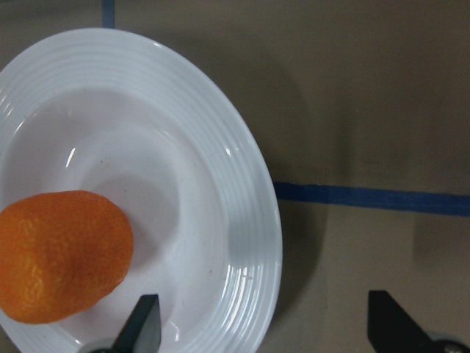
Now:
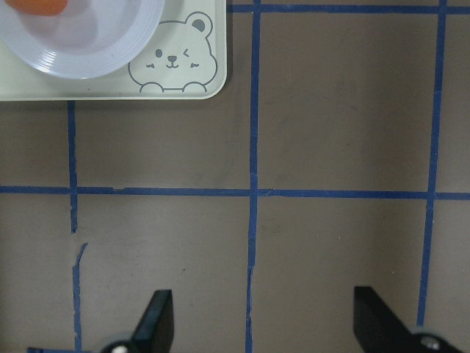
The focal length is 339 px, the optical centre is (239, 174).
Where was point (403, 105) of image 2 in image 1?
out of view
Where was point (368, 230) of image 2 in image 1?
out of view
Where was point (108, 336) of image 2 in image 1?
out of view
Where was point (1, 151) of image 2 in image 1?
out of view
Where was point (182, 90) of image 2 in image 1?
out of view
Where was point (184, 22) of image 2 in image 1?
out of view
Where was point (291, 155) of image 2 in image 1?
out of view
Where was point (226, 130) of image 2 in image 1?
out of view
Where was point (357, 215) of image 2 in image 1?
out of view
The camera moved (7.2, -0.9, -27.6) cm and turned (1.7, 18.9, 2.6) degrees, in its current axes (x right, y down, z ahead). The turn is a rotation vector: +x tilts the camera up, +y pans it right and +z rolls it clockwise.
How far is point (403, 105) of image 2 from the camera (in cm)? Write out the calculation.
In image 1: out of view, so can't triangulate
Depth by eye ≈ 44.0 cm
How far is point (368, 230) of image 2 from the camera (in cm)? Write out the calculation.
In image 1: out of view, so can't triangulate
Depth by eye ≈ 45.8 cm
